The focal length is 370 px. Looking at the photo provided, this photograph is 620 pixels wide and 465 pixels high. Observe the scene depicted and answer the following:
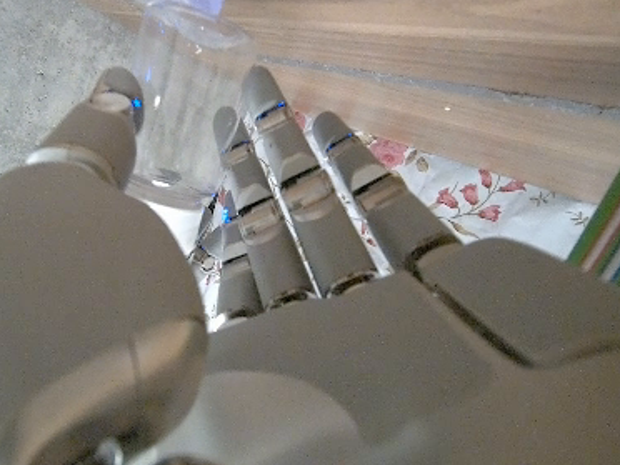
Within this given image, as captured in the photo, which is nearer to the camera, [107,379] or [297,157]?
[107,379]

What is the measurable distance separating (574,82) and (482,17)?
2.55 inches

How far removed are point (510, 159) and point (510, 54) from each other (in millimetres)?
221

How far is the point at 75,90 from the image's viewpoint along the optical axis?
23.66 inches

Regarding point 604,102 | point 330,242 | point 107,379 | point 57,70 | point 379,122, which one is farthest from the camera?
point 57,70

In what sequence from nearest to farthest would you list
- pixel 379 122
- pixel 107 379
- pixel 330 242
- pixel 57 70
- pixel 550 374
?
pixel 107 379, pixel 550 374, pixel 330 242, pixel 379 122, pixel 57 70

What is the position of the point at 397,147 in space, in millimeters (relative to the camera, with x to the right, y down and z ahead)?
(125, -121, 611)

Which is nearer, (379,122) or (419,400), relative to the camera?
(419,400)

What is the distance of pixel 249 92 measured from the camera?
134 mm

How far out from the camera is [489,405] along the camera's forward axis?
60mm

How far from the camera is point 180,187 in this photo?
136 mm

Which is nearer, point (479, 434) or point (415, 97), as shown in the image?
point (479, 434)

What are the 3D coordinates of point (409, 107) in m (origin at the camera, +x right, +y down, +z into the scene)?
(0.089, -0.111, 0.386)

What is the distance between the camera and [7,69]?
0.511 m

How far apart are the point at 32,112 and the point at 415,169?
64.9 centimetres

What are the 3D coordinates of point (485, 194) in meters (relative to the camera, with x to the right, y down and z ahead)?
(0.210, -0.046, 0.534)

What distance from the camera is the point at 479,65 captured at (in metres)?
0.246

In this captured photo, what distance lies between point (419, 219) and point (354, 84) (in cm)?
30.2

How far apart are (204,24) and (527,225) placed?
1.559 ft

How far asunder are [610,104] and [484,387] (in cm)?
23.0

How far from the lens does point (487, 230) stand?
52.9 cm

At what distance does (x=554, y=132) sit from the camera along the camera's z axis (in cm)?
30.4

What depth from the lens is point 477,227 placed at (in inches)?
21.08
